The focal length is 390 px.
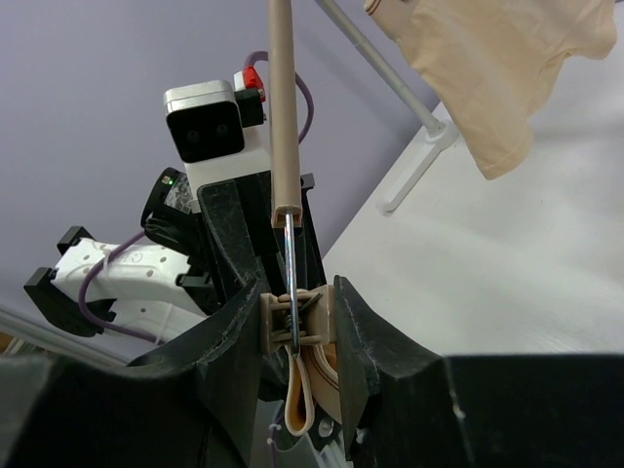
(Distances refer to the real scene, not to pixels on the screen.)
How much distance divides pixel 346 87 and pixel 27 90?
1.868ft

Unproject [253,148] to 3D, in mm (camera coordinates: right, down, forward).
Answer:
(-39, -57, 250)

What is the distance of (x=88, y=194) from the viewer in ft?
2.277

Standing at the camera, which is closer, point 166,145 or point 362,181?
point 166,145

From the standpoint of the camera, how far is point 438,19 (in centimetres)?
33.6

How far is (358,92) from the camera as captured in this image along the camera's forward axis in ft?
2.663

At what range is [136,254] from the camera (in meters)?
0.415

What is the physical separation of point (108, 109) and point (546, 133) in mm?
712

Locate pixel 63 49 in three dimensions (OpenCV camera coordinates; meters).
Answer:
(-0.410, -0.308, 0.625)

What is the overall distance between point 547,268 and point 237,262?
1.272 ft

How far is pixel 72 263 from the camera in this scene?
429mm

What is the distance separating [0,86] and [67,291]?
1.348 ft

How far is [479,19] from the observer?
1.180 ft

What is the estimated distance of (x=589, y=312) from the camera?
0.379 metres

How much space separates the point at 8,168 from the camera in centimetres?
64.4

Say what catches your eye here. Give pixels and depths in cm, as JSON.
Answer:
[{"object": "clip", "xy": [323, 317], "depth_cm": 13.2}]

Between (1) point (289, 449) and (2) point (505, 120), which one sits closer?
(2) point (505, 120)

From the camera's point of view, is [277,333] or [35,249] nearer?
[277,333]
